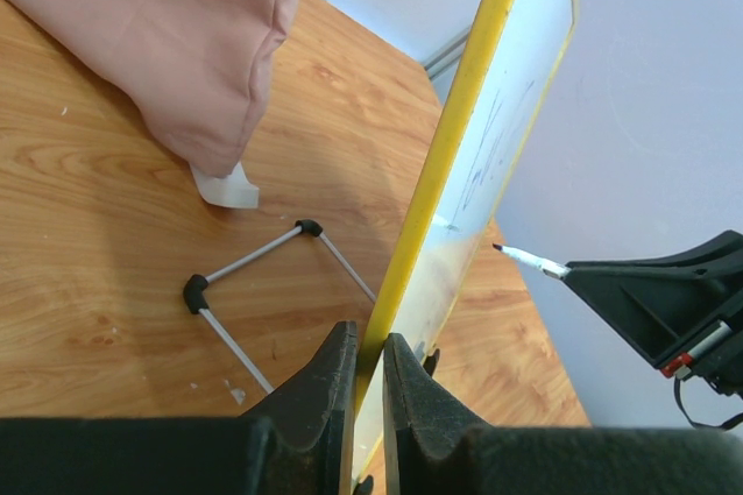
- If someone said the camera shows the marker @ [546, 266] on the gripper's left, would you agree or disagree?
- disagree
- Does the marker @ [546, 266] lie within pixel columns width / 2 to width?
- yes
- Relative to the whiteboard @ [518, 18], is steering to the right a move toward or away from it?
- toward
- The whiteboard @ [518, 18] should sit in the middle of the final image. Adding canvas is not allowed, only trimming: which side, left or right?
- left
